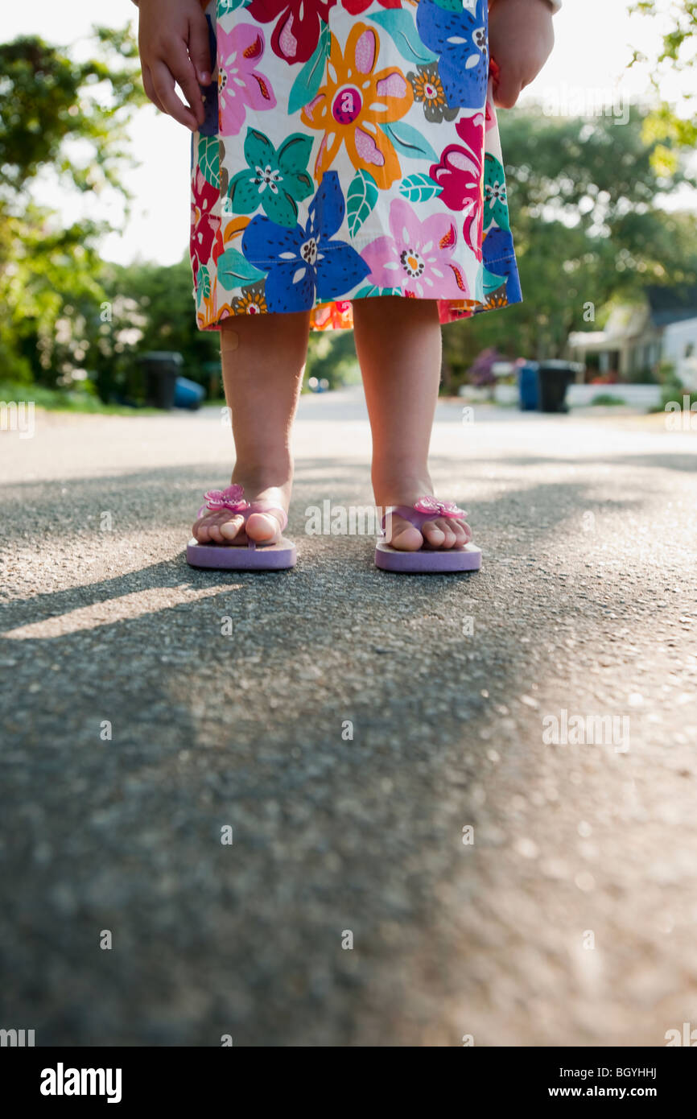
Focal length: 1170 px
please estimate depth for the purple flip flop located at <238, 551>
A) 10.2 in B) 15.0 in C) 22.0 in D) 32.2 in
D
